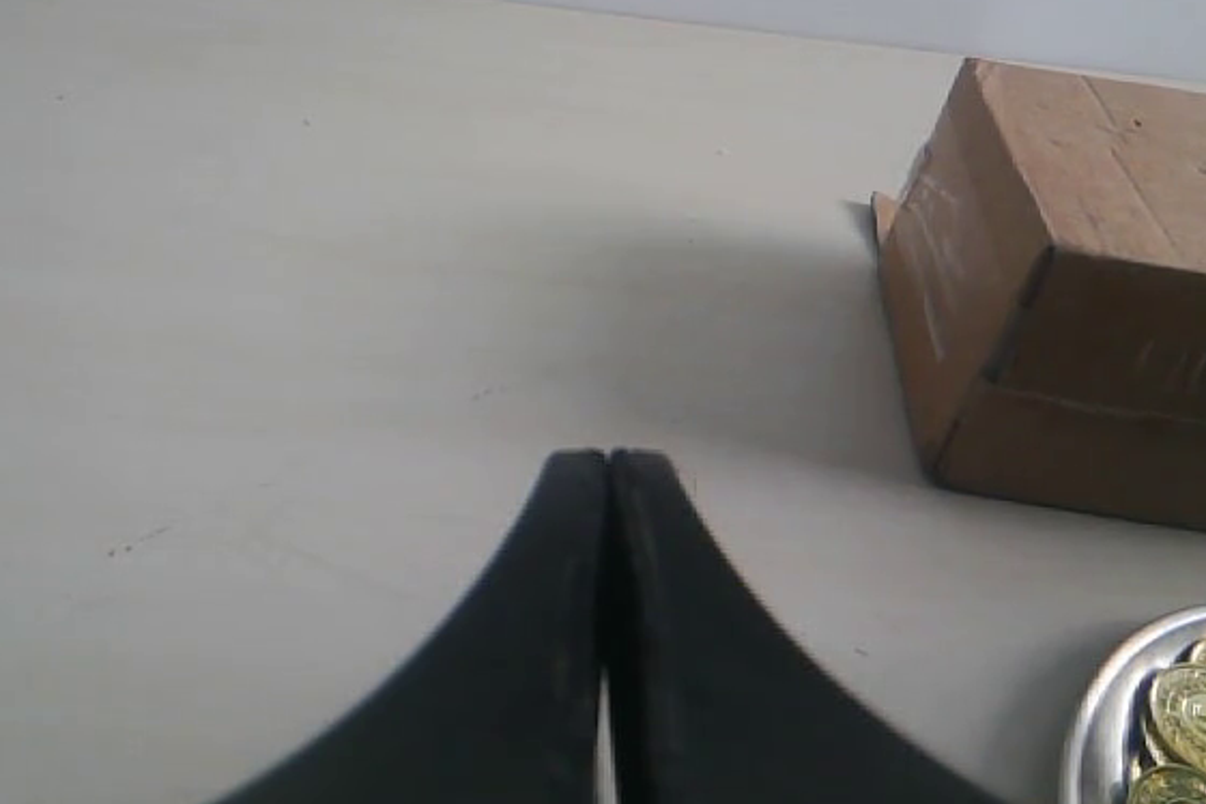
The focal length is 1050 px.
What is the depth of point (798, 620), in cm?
31.9
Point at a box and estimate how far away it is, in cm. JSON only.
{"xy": [1127, 319], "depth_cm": 31.9}
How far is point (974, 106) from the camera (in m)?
0.392
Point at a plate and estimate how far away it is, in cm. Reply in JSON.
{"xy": [1103, 710], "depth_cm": 29.3}
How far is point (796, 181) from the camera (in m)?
0.529
